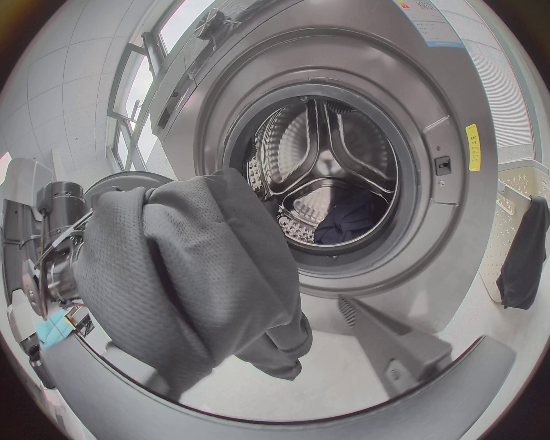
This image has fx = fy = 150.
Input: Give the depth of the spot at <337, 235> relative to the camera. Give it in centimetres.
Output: Around 39.8 centimetres.
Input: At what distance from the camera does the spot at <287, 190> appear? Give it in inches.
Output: It's 21.8 inches away.
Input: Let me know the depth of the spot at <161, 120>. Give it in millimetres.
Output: The depth is 248 millimetres.
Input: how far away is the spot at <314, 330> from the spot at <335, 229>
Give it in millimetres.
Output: 345 millimetres or so.
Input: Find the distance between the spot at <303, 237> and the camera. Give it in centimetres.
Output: It's roughly 52.6 centimetres from the lens.
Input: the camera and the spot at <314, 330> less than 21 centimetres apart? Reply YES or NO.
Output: NO
